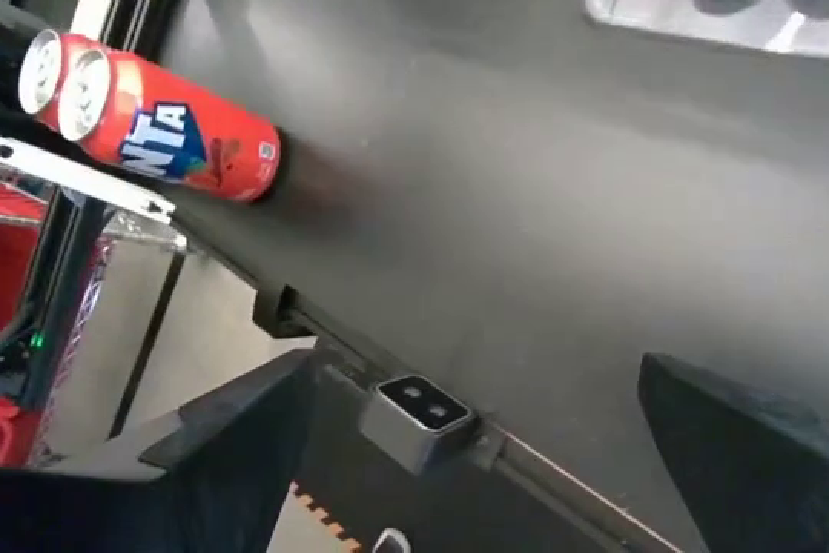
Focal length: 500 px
If the end effector should aim straight at the can at (x=142, y=117), what in-plane move is needed? In the plane perpendicular to the gripper's axis, the tool must move to align with the can at (x=142, y=117) by 6.9 inches to the left and 1.7 inches up.
How far to go forward till I'm level with the can at (x=142, y=117)? The approach depth from the fingertips to the can at (x=142, y=117) is about 7.8 inches.
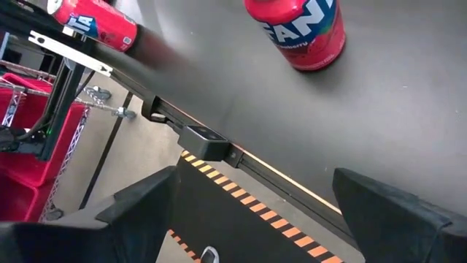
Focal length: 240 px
If the end effector should aim straight at the can at (x=302, y=24), what in-plane move is needed? In the plane perpendicular to the gripper's axis, the tool must move to align with the can at (x=302, y=24) by 1.7 inches to the right and 2.8 inches up.
How far to go forward till I'm level with the can at (x=302, y=24)? The approach depth from the fingertips to the can at (x=302, y=24) is about 4.1 inches.
